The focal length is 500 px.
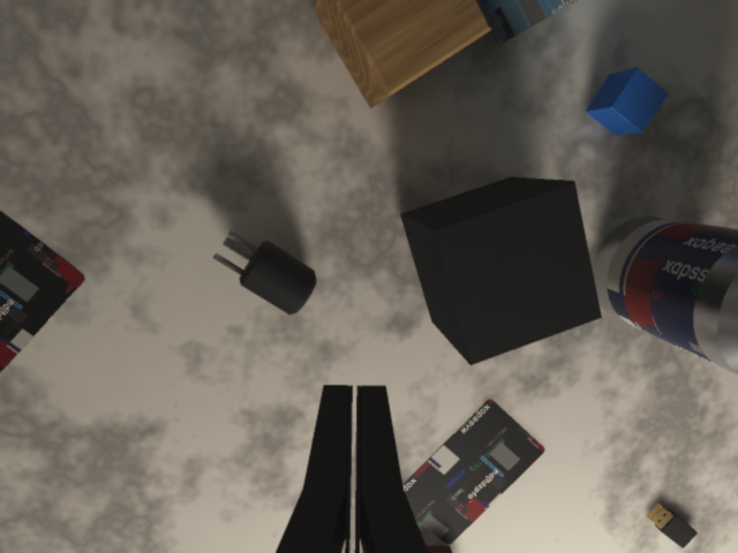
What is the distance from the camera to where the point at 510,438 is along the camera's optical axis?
301 mm

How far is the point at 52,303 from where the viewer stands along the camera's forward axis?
244 millimetres

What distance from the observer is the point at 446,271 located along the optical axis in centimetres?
20.5

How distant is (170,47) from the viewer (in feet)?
0.75

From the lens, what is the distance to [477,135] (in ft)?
0.85

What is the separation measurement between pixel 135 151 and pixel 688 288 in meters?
0.26

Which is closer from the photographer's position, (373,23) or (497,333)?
(373,23)

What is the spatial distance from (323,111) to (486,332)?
13.1 cm

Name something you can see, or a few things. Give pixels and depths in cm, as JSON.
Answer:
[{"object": "plug", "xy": [271, 273], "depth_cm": 22.5}, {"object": "cube", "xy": [626, 101], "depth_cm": 24.3}, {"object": "card", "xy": [471, 471], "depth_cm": 30.2}, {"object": "bottle", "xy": [674, 283], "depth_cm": 22.5}, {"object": "block", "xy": [504, 265], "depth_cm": 20.9}]

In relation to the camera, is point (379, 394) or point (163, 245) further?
point (163, 245)

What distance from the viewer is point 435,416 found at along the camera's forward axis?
0.29 m

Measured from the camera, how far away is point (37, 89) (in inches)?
8.81

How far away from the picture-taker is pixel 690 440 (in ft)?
1.06

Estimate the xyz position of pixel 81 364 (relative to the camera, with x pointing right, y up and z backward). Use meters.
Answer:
(-0.146, -0.045, -0.253)

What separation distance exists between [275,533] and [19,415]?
15.2 centimetres

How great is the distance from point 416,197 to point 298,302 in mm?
85

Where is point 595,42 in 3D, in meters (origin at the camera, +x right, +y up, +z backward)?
(0.117, 0.121, -0.257)
